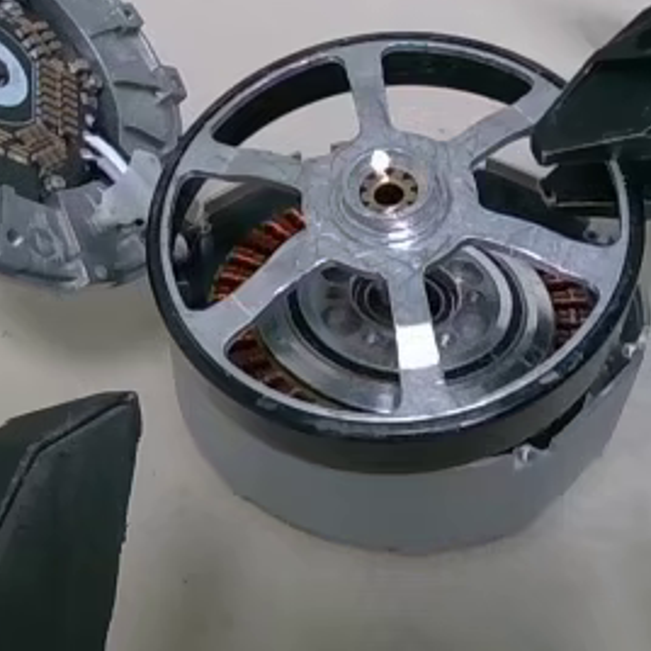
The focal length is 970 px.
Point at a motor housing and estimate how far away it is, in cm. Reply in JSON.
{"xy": [387, 479], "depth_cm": 15.4}
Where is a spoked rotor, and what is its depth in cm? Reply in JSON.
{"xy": [399, 261], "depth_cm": 14.5}
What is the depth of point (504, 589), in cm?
16.7
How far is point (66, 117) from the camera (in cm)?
17.6
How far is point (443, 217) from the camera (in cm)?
14.8
